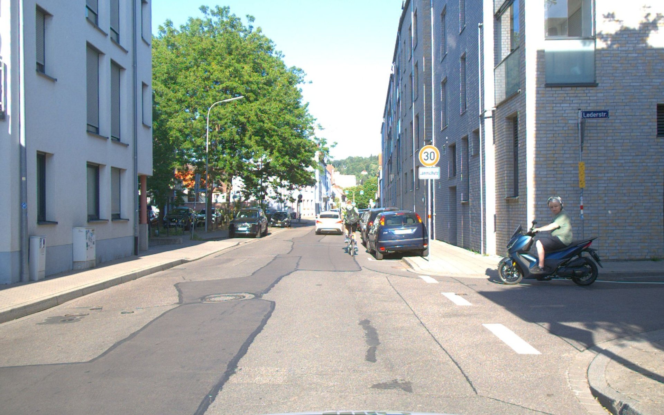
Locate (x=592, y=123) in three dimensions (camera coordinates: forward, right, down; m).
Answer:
(14.26, 6.52, -1.96)

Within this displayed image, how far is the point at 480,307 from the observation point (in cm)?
838

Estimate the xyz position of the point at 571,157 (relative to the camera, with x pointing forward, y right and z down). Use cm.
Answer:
(1429, 598, -114)

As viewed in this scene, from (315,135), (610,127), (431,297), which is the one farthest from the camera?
(315,135)

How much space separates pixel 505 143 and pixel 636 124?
11.1 feet

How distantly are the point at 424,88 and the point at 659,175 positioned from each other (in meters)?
16.8

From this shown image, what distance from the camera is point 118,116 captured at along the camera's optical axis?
1807 centimetres

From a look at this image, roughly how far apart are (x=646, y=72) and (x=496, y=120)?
14.1 feet

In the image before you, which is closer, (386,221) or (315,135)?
(386,221)

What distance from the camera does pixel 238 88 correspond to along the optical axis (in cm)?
4044

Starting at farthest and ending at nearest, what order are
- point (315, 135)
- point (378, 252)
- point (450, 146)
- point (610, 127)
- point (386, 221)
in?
1. point (315, 135)
2. point (450, 146)
3. point (378, 252)
4. point (386, 221)
5. point (610, 127)

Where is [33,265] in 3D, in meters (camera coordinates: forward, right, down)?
(11.94, -6.49, 1.25)

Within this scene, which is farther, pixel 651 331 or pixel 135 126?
pixel 135 126

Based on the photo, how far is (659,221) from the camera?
14.2 meters

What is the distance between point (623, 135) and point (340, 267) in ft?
26.0

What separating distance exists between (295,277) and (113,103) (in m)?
9.57

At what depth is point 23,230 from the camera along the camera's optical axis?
38.3 ft

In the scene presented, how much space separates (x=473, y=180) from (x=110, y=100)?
38.7 ft

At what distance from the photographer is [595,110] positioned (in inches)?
540

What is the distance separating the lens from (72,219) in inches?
558

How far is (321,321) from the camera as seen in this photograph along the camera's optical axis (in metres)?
7.36

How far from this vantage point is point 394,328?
691 centimetres

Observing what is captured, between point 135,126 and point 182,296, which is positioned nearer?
point 182,296
